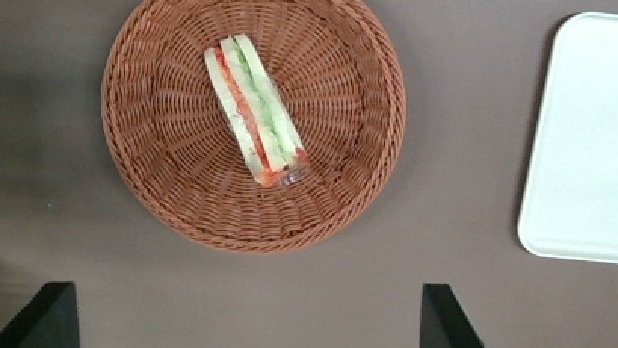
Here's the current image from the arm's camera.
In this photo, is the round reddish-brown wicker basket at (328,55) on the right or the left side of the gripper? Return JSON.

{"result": "right"}

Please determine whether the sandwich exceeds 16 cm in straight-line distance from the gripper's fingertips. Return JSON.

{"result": true}

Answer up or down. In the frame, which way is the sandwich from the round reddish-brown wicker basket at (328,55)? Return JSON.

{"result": "down"}

